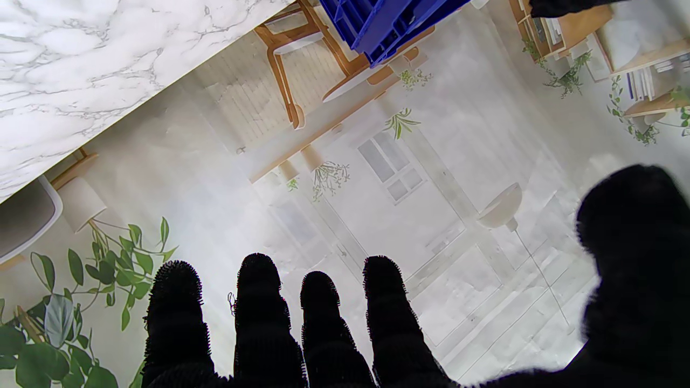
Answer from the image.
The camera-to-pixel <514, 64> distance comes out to 758 mm.
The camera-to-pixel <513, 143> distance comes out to 728 mm.
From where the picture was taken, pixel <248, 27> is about 409 mm away.
